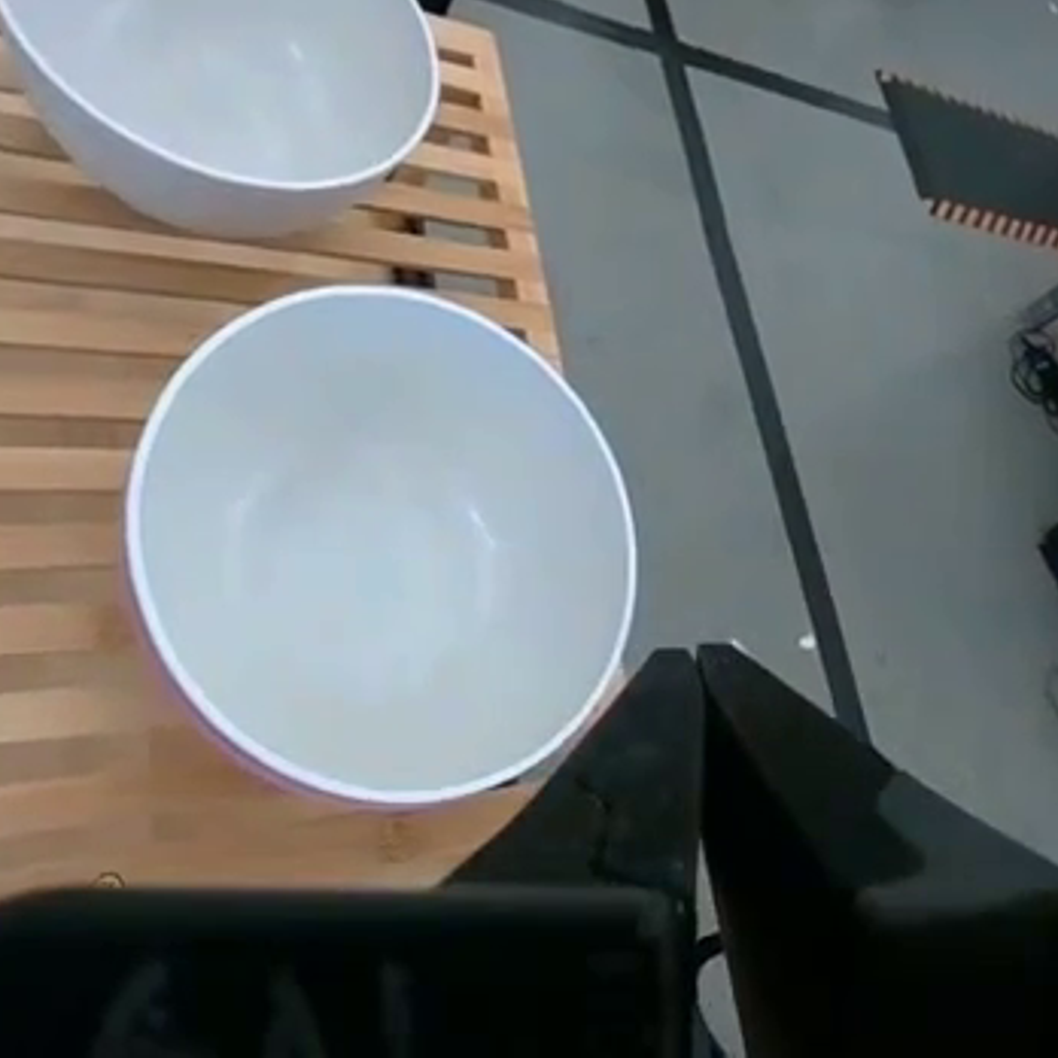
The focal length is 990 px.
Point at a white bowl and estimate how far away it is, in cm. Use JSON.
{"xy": [232, 80], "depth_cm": 38.1}
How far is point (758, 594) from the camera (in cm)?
181.9
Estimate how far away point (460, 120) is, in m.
0.474
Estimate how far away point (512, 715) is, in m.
0.294
